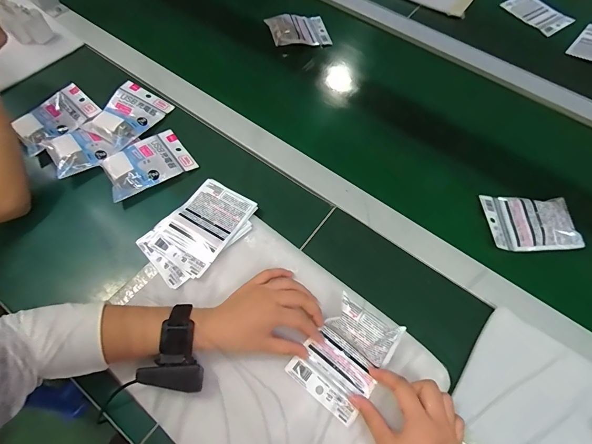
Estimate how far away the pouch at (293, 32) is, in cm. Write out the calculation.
Edge pixels: (263, 20), (332, 44)
Physical size ≈ 15.7 cm
Size in the image = √((332 - 263)² + (44 - 20)²) = 73 px
Focal length ≈ 330 px
Depth = focal length · physical size / size in the image = 330 · 15.7 / 73 = 71.0 cm
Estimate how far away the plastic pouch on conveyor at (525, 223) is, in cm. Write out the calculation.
Edge pixels: (479, 195), (584, 247)
Physical size ≈ 18.3 cm
Size in the image = √((584 - 479)² + (247 - 195)²) = 117 px
Depth = focal length · physical size / size in the image = 330 · 18.3 / 117 = 51.6 cm
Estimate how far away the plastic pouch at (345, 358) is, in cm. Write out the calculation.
Edge pixels: (404, 326), (343, 424)
Physical size ≈ 14.0 cm
Size in the image = √((404 - 343)² + (424 - 326)²) = 115 px
Depth = focal length · physical size / size in the image = 330 · 14.0 / 115 = 40.2 cm
